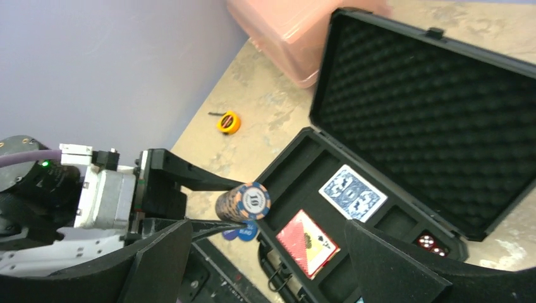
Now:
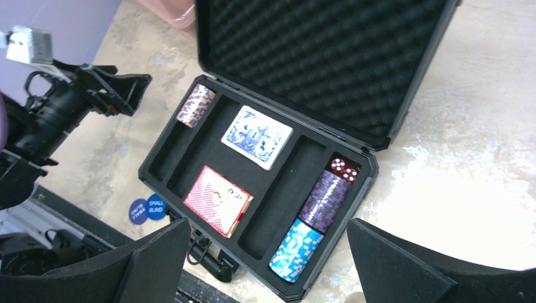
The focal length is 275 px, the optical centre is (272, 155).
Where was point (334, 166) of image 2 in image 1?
[422, 241]
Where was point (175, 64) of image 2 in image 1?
[282, 107]
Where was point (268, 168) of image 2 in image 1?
hidden
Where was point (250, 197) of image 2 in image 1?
[338, 248]
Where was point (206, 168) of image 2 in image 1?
[301, 211]
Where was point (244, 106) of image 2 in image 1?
[344, 165]
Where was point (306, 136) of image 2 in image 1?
[399, 207]
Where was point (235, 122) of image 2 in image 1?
[334, 178]
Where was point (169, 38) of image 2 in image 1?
[280, 83]
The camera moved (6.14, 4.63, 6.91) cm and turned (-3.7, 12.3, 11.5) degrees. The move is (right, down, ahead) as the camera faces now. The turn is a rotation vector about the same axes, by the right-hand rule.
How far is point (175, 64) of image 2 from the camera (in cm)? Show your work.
Match in image 1: (282, 107)
Lens distortion: small
Corrected for the turn = (282, 107) rotated by (3.7, -12.3, -11.5) degrees = (211, 92)
Parallax in x = 211 - 175 = 36 px
Pixels from centre = 211 - 272 = -61 px
Depth = (focal length * move right - pixels from centre * move ahead) / parallax = (275 * 6.14 - (-61) * 6.91) / 36 = (1688.5 - (-421.51)) / 36 = 2110.01 / 36 = 58.6 cm
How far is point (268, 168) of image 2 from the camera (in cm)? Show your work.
Match in image 1: hidden, so can't triangulate
Depth by eye ≈ 37.4 cm
